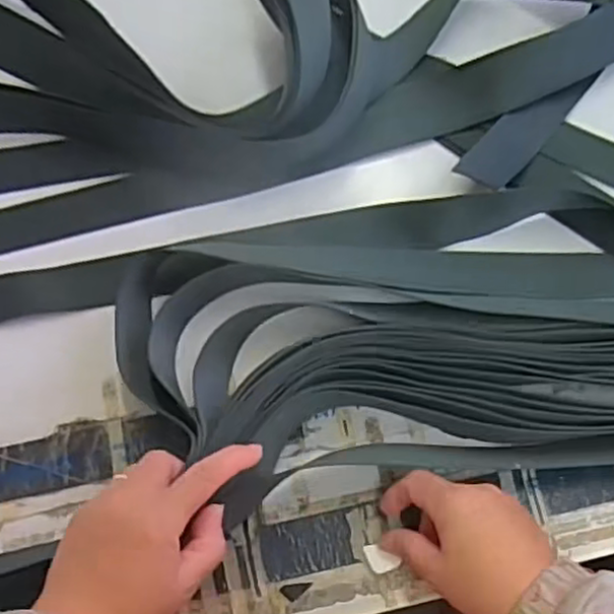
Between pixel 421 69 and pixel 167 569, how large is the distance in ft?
1.396

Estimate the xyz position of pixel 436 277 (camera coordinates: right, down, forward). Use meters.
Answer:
(0.099, -0.017, 0.536)

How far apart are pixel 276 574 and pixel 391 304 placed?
0.207 meters

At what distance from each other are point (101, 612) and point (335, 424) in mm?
199

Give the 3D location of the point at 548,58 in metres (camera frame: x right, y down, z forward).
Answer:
(0.191, -0.183, 0.586)

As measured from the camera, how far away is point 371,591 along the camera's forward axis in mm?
438

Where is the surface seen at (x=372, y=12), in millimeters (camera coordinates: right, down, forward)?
(60, -222, 635)

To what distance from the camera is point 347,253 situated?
0.546m

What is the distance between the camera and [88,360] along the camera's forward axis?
1.745 ft

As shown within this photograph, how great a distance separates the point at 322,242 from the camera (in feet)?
1.826

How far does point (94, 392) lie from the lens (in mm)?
524

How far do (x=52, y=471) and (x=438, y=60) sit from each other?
0.421 metres

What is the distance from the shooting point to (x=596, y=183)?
55.7 cm

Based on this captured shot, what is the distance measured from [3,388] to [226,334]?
6.55 inches

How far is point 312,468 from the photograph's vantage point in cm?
48.1

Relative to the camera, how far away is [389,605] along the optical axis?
43.3cm

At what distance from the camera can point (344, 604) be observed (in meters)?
0.438
